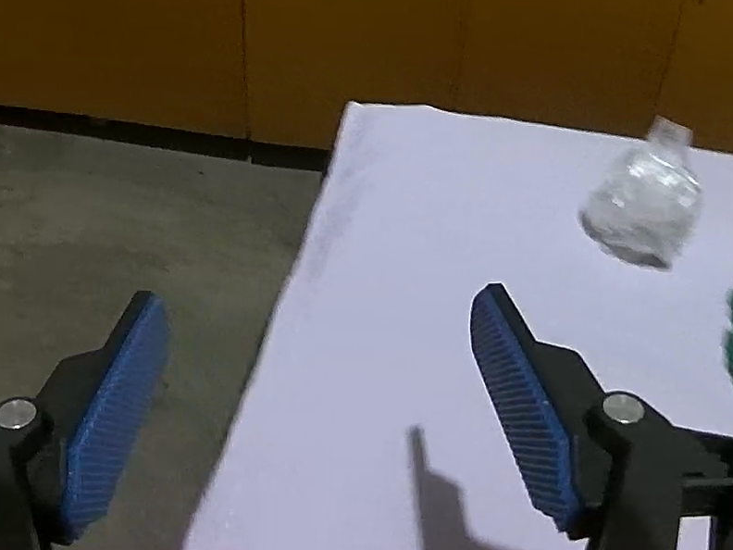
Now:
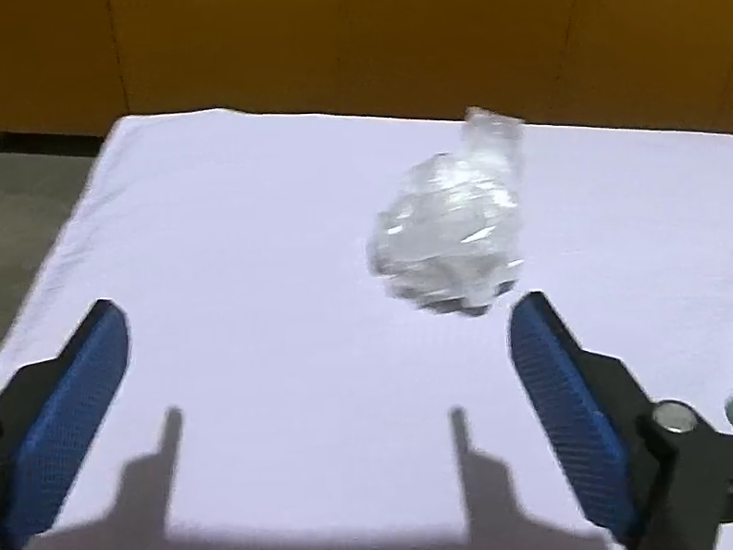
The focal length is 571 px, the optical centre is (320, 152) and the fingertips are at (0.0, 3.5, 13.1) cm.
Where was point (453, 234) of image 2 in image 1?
[662, 204]
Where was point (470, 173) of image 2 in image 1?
[666, 164]
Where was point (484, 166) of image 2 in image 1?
[671, 163]
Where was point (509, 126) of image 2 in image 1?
[684, 137]
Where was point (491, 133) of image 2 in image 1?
[672, 141]
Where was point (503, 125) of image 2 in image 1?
[682, 135]
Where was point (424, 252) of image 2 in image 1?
[637, 218]
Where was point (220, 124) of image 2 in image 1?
[435, 119]
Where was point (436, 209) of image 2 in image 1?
[648, 186]
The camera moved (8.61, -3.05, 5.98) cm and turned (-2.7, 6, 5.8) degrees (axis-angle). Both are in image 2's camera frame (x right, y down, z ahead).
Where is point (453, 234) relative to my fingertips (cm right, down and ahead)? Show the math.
Match in image 1: (662, 204)
Lens distortion: too large to triangulate
Depth by eye ≈ 19.5 cm
Right of the camera ≈ 4.7 cm
Down from the camera ≈ 2.9 cm
Offset = (right, down, depth) - fingertips = (4.7, 2.9, 19.5) - (0.0, 3.5, 13.1) = (4.7, -0.6, 6.4) cm
Between the fingers? no
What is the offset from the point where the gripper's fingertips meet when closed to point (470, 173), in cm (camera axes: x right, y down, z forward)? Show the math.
Match in image 1: (666, 164)
Lens distortion: too large to triangulate
Depth by eye ≈ 20.5 cm
Right of the camera = (x - centre x) × depth / focal length = (470 - 320) × 20.5 / 571 = 5.4 cm
Down from the camera = (y - centre y) × depth / focal length = (173 - 152) × 20.5 / 571 = 0.8 cm
Offset = (right, down, depth) - fingertips = (5.4, 0.8, 20.5) - (0.0, 3.5, 13.1) = (5.4, -2.7, 7.4) cm
Between the fingers? no
